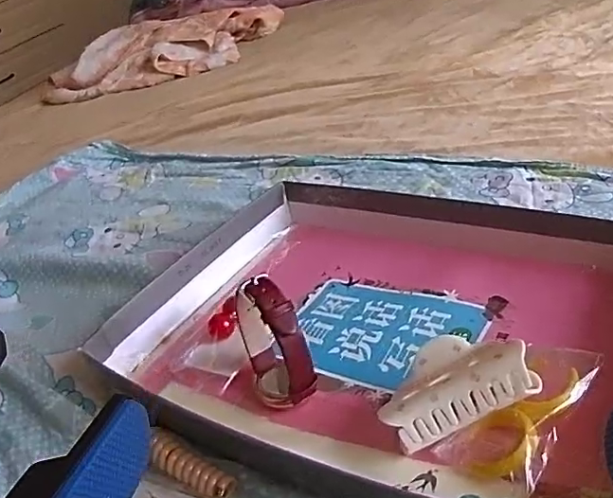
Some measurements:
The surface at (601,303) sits 32.5 centimeters from the camera.
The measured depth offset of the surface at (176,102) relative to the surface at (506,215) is 50.1 centimeters.
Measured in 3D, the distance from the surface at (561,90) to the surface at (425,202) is 35.3 centimeters.
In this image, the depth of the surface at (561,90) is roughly 63.8 centimeters.
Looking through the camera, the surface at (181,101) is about 88.7 centimeters away.
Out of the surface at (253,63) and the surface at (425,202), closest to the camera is the surface at (425,202).
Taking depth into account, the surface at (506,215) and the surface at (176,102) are 64.0 centimeters apart.
